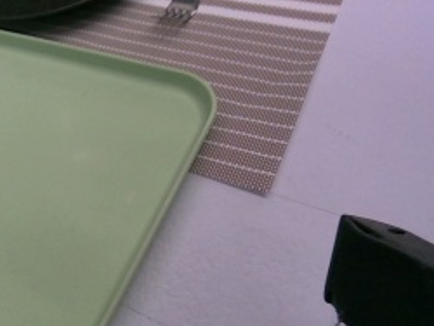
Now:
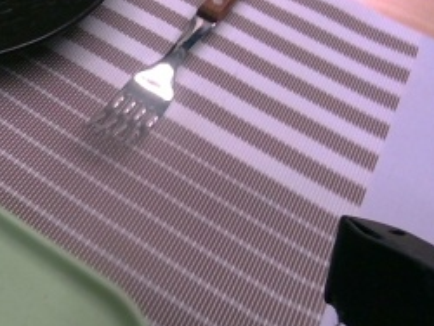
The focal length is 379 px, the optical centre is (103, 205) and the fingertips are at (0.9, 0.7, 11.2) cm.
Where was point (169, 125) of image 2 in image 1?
[201, 16]
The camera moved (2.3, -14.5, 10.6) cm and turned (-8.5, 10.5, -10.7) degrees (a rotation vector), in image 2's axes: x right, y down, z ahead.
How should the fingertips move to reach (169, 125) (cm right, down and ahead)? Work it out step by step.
Match in image 1: (201, 16)
Lens distortion: small
Without the rotation = (201, 16) rotated by (8.5, -10.5, 10.7) degrees = (175, -34)
Parallax in y = -34 - 125 = -159 px
Pixels from centre = -34 - 205 = -239 px
Depth = (focal length · move down - pixels from centre · move ahead) / parallax = (379 · (-14.5) - (-239) · 10.6) / (-159) = (-5495.5 - (-2533.4)) / (-159) = -2962.1 / (-159) = 18.6 cm
Right of the camera = (x - centre x) · depth / focal length = (169 - 103) · 18.6 / 379 = 3.2 cm
Down from the camera = (y - centre y) · depth / focal length = (125 - 205) · 18.6 / 379 = -3.9 cm
Offset = (right, down, depth) - fingertips = (3.2, -3.9, 18.6) - (0.9, 0.7, 11.2) = (2.3, -4.6, 7.4) cm
Between the fingers? no
